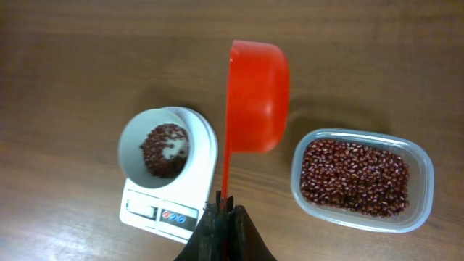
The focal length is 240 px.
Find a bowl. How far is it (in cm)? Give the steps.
Location: (402, 223)
Edges: (356, 227), (368, 132)
Size in pixels = sqrt((368 - 356)^2 + (227 - 132)^2) = 96 px
Physical size ≈ 12.0 cm
Distance from the camera = focal length * physical size / size in pixels = 240 * 12.0 / 96 = 30.0 cm
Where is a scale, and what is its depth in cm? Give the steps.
Location: (162, 209)
Edges: (150, 231), (177, 106)
Size in pixels = sqrt((177 - 150)^2 + (231 - 106)^2) = 128 px
Physical size ≈ 22.2 cm
Distance from the camera = focal length * physical size / size in pixels = 240 * 22.2 / 128 = 41.6 cm
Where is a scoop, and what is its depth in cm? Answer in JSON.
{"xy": [258, 87], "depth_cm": 9.7}
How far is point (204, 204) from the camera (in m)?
0.39
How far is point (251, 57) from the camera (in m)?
0.10
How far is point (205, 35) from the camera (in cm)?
46.1
